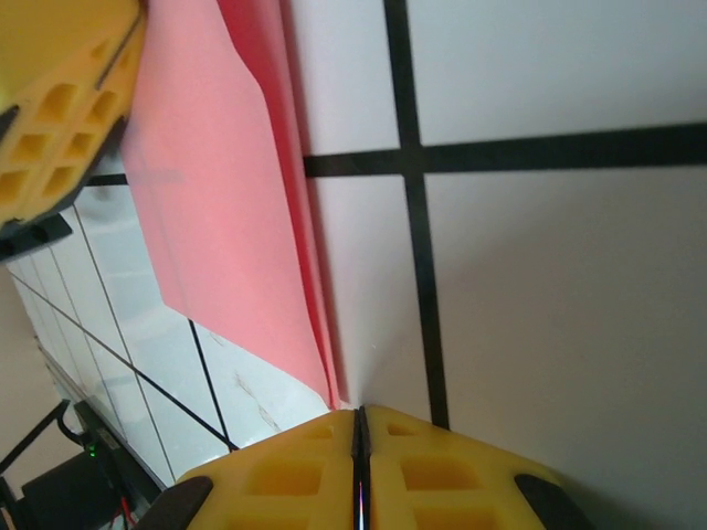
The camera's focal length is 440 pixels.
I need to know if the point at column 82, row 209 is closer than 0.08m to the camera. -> Nope
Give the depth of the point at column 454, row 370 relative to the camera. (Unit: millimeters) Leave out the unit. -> 71
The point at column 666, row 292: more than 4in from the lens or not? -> Nope
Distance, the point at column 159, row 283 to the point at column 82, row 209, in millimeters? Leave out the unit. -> 75
